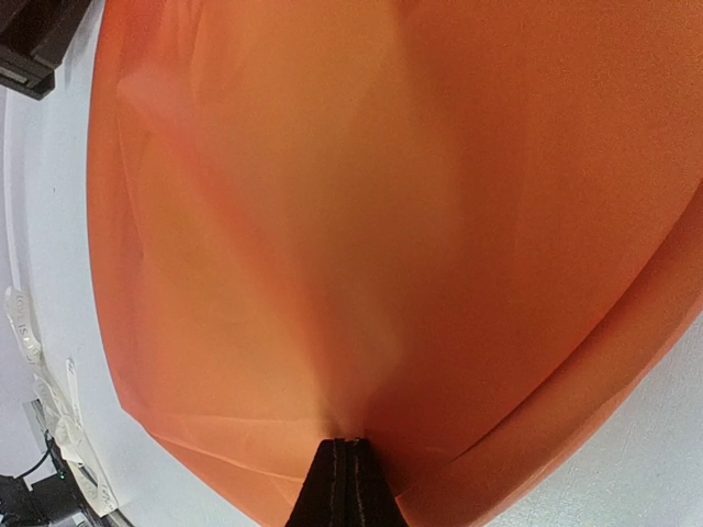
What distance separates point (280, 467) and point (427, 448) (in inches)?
2.24

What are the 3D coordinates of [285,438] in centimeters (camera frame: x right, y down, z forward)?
(-1.8, 5.4, 10.9)

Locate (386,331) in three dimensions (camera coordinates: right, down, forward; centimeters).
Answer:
(1.0, 1.5, 8.4)

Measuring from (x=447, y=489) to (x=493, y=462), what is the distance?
16 mm

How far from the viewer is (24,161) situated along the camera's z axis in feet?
0.897

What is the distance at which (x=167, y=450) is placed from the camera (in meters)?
0.167

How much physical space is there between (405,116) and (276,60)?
0.135 ft

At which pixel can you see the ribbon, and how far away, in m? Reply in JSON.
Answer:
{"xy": [38, 373], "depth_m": 0.352}

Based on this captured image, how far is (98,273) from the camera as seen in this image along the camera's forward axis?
0.573 ft

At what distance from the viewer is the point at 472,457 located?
76 millimetres

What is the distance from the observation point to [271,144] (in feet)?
0.305

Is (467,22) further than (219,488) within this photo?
No

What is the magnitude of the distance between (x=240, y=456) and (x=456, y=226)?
113mm

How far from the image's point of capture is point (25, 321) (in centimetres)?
34.3

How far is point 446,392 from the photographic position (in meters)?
0.077

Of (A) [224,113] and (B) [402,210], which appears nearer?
(B) [402,210]

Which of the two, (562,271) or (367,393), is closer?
(562,271)

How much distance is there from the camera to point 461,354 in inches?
2.94
